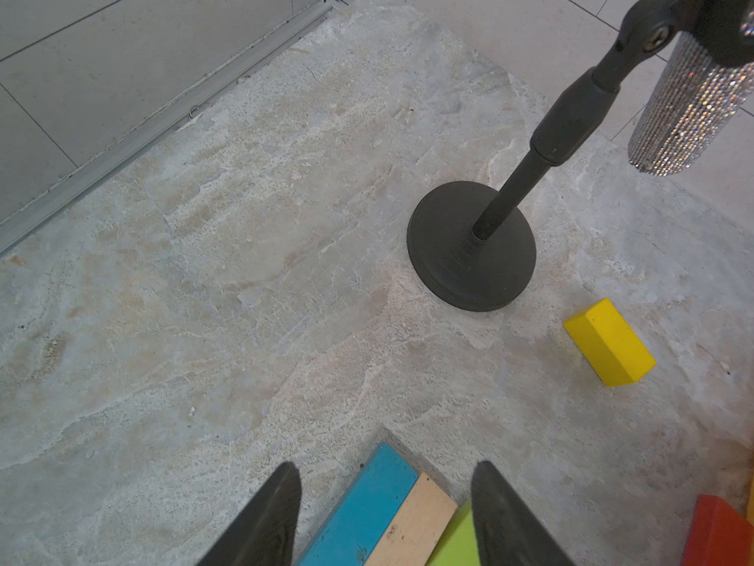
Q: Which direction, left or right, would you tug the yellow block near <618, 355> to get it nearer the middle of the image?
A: left
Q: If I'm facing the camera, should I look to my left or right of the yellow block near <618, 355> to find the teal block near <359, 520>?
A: right
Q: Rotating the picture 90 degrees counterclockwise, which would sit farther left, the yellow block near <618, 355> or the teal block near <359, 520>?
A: the yellow block
